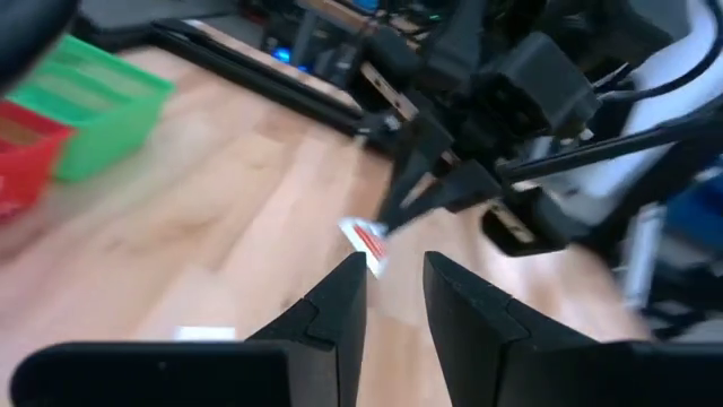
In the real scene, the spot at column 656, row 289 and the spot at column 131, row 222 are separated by 72.1 cm, point to point.
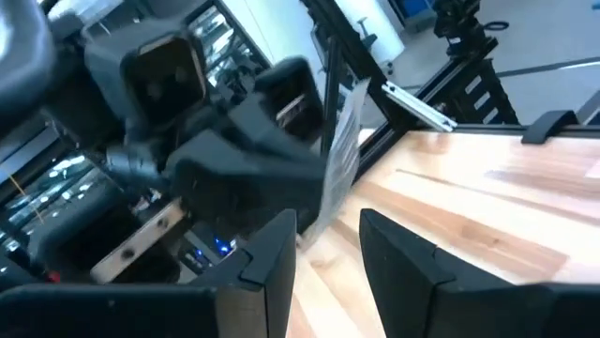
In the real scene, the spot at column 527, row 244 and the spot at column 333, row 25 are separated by 43.4 cm, point to point.
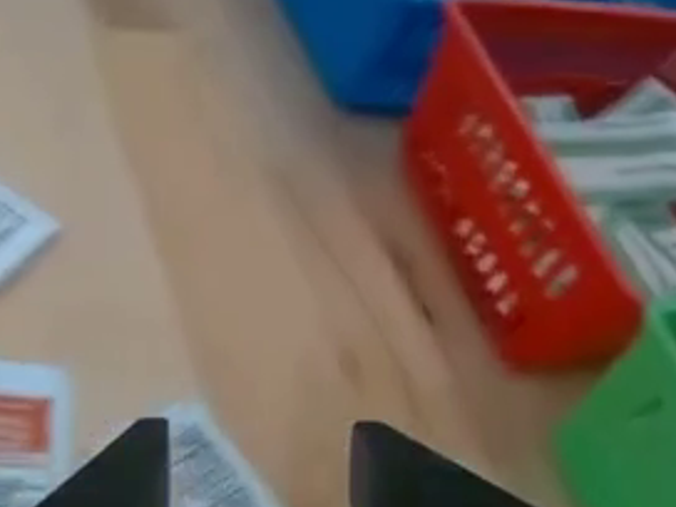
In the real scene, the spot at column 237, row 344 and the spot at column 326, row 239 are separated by 5.4 cm, point to point.
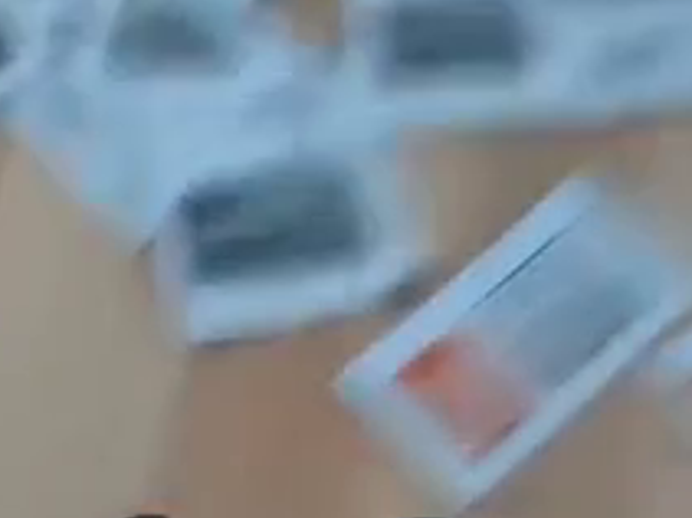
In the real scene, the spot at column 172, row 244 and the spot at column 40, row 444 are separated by 4.7 cm, point to point.
